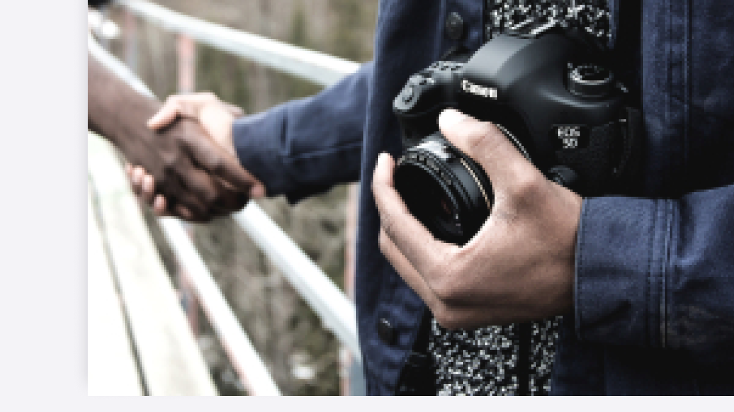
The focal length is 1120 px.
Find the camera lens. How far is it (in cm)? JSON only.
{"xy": [444, 189], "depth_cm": 69.3}
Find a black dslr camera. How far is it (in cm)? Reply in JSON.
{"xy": [530, 114], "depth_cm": 70.7}
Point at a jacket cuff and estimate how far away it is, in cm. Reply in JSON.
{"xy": [622, 270], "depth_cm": 65.1}
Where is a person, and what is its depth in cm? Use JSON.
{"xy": [540, 237], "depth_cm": 66.8}
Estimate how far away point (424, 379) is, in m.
0.82
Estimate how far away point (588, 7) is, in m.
0.73
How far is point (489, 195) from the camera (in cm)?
68.9
